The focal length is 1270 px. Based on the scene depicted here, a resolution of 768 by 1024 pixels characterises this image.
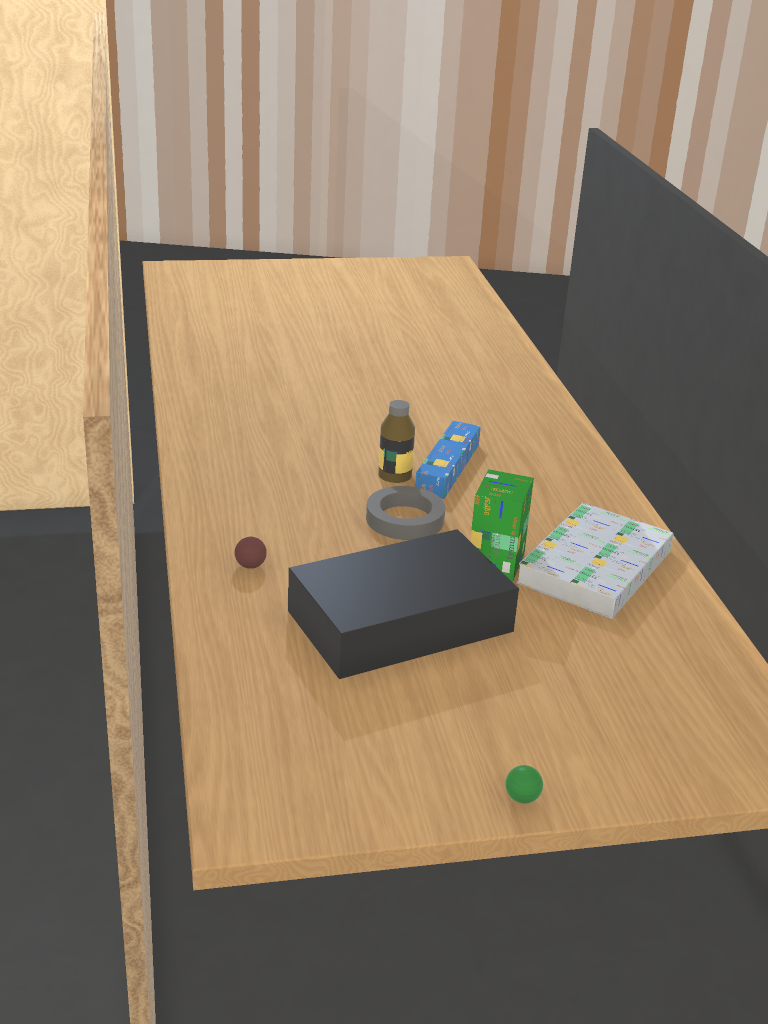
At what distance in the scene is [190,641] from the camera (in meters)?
1.554

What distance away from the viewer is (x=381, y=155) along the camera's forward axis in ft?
15.142

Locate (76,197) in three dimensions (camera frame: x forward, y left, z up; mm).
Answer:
(2748, 667, 682)

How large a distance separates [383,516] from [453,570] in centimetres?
22.2

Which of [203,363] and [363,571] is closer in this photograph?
[363,571]

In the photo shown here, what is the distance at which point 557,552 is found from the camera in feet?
5.628

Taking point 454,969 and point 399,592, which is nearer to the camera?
point 399,592

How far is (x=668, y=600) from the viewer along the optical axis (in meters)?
1.685

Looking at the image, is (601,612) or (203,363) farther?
(203,363)

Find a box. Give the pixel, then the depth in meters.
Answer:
[400, 602], 1.530 meters

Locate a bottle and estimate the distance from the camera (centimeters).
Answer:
(396, 444), 189.2 centimeters

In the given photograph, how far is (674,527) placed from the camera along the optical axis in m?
2.429

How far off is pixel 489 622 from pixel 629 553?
263mm

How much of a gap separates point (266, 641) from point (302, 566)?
10.4cm

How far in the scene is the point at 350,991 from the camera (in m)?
1.935

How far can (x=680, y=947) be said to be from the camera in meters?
2.040

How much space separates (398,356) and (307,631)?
35.22 inches

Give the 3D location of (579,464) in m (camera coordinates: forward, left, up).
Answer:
(2.007, -0.310, 0.075)

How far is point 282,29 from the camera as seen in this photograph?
14.522ft
